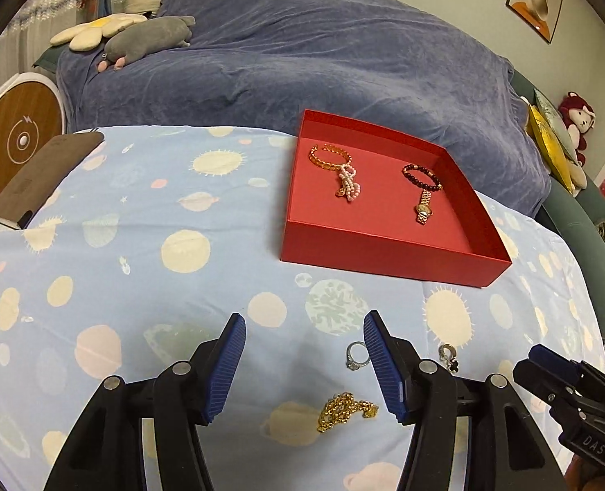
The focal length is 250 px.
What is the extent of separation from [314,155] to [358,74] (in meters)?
0.686

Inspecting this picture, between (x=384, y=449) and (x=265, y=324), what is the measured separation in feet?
0.429

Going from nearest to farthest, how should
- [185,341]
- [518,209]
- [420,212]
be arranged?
[185,341] → [420,212] → [518,209]

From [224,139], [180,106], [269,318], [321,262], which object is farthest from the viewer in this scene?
[180,106]

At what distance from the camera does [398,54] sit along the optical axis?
32.86 inches

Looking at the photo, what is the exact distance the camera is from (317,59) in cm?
81.2

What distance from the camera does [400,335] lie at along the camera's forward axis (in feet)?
0.627

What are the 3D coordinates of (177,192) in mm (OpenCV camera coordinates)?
(-135, -58, 246)

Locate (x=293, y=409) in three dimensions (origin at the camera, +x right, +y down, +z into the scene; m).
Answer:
(-0.006, 0.108, 0.142)

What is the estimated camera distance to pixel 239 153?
1.019 ft

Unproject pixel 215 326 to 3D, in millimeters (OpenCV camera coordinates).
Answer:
(-63, 58, 169)

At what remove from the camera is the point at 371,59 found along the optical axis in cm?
84.0

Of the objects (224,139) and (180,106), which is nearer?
(224,139)

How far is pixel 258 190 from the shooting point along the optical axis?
10.57 inches

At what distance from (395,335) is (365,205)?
0.505 ft

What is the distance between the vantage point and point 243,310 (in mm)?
182

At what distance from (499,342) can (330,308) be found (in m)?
0.200

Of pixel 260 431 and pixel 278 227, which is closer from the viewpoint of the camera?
pixel 260 431

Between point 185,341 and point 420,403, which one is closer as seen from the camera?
point 420,403

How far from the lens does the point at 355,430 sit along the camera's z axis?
0.451ft

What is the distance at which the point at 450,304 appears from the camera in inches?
8.69

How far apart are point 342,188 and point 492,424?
0.270 m

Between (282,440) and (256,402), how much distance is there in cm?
3.2
